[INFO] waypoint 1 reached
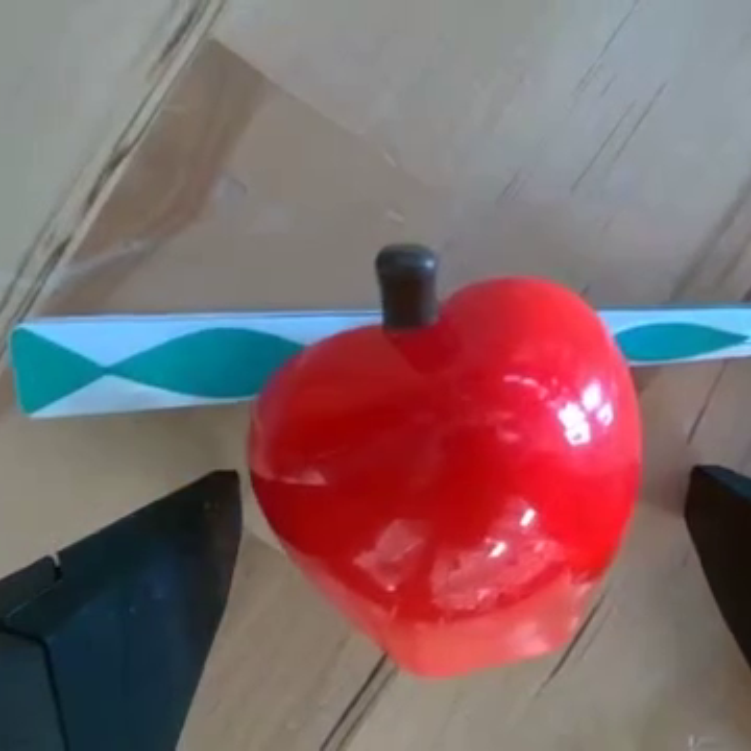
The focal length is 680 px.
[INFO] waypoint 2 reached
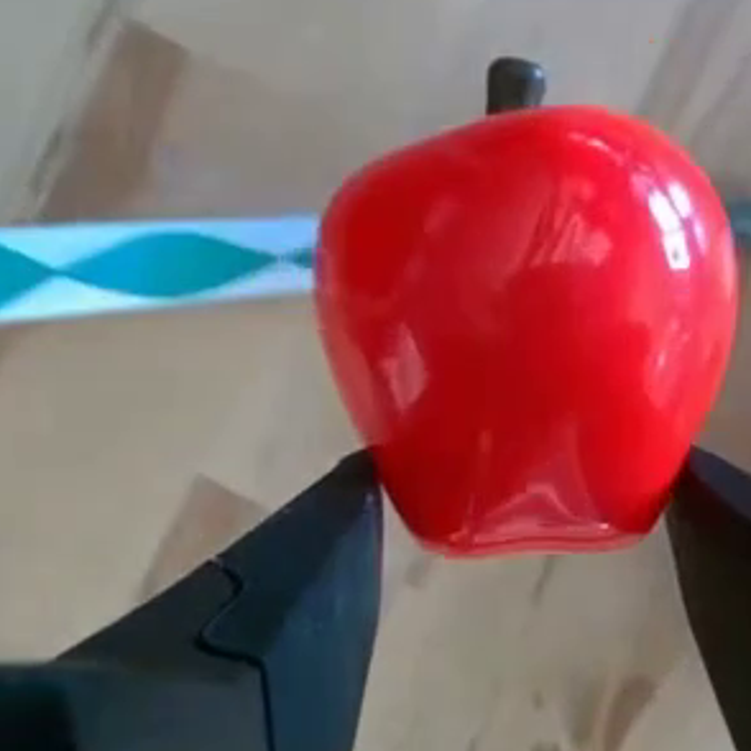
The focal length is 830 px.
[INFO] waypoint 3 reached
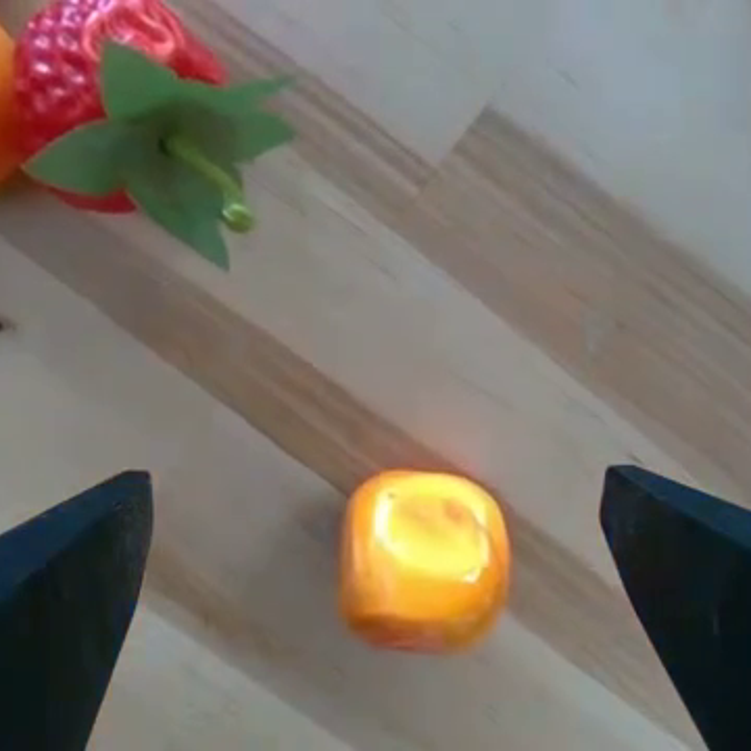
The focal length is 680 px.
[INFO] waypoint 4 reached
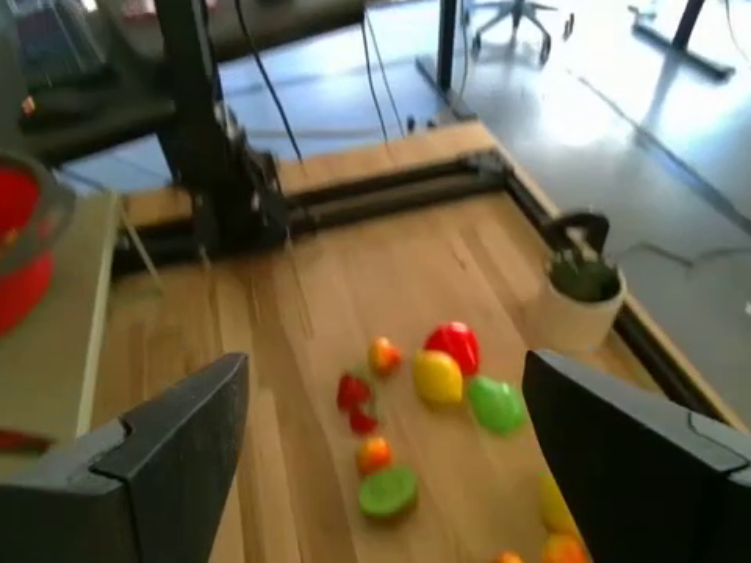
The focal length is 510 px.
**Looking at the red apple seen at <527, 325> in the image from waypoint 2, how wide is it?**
1.8 inches.

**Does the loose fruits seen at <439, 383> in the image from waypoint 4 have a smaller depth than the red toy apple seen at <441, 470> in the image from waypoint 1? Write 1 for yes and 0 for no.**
0

